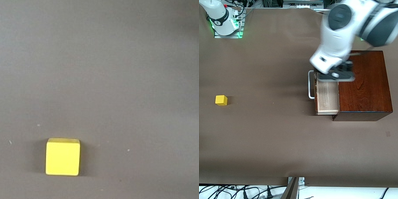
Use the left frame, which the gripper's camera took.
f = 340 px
> For a two-finger grasp, how wide is the block seen at (62, 156) in mm? Answer in JSON.
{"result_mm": 54}
> Say the depth of the block seen at (62, 156). I need it in mm. Answer in JSON.
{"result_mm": 500}
